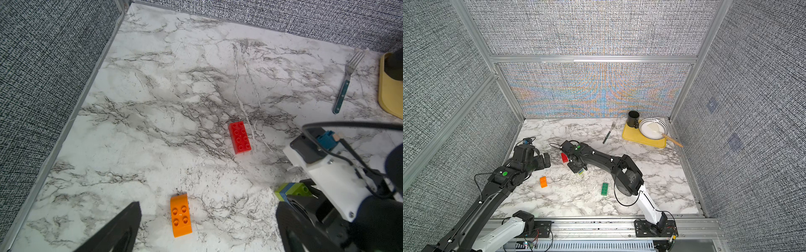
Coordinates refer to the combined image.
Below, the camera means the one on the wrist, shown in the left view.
(1) The orange brick at x=180, y=215 within 8 centimetres of the fingers' ends? Answer yes or no.
Solution: No
